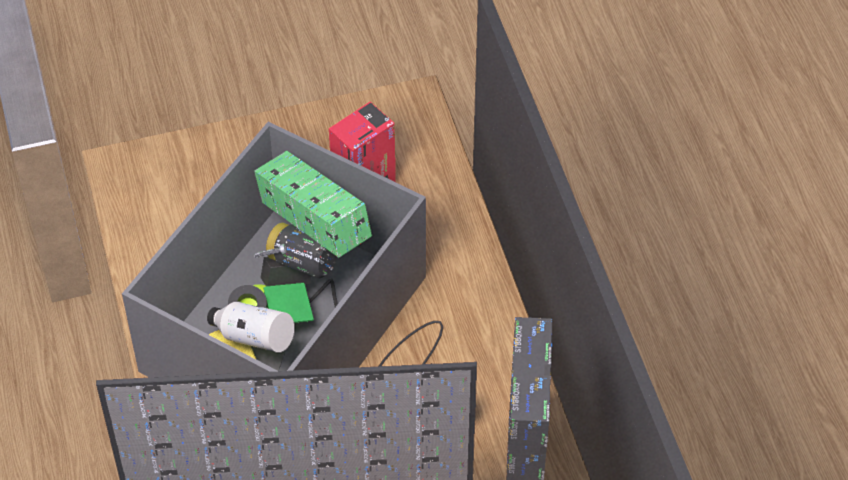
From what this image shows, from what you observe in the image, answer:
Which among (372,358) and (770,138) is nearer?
(372,358)

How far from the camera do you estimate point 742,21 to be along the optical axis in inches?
193.14

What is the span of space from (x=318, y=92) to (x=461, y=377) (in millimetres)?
2115

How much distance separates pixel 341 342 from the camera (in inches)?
121.84

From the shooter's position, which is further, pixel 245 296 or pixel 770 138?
pixel 770 138

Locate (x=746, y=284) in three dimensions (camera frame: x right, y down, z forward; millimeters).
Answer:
(717, 99, 4434)

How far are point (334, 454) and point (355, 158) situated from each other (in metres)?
0.60

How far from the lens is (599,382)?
3.24 m

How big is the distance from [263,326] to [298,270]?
0.15 m

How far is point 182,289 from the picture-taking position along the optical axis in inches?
126.49

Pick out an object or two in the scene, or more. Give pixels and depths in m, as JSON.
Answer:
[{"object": "tile", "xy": [289, 301], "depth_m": 3.207}, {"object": "box", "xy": [529, 399], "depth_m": 2.859}]

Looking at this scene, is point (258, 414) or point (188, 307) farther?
point (188, 307)

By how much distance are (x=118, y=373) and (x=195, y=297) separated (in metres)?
1.08

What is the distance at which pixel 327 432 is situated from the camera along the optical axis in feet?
9.34

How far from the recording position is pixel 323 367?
3.07 m

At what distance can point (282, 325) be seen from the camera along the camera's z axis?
10.105ft

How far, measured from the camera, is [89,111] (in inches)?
186.44

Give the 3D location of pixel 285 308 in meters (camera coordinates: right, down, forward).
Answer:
(-0.222, 0.110, 3.198)
